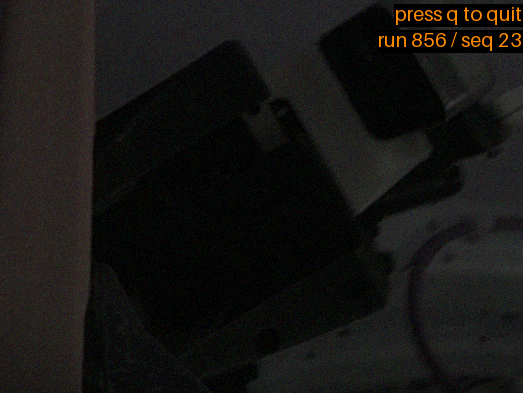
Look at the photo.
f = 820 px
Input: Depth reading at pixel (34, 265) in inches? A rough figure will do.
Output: 3in
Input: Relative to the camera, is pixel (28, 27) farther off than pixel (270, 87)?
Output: no
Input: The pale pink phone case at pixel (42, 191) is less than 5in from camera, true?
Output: yes
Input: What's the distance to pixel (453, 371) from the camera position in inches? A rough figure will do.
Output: 21in
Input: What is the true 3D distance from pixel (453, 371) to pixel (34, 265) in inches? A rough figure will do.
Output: 19in
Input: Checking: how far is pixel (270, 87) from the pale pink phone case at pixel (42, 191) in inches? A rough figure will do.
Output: 8in
